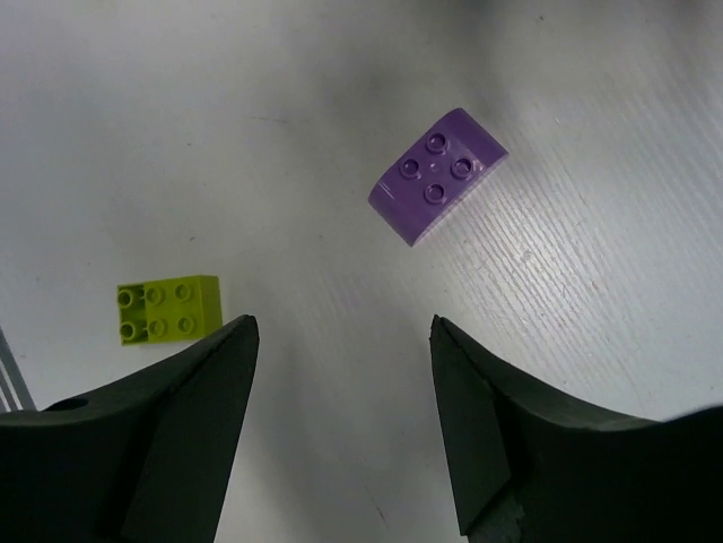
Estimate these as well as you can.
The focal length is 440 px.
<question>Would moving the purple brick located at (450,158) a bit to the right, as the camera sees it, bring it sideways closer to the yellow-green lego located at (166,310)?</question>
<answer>no</answer>
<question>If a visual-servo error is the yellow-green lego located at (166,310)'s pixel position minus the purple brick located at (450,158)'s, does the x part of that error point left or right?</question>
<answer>left</answer>
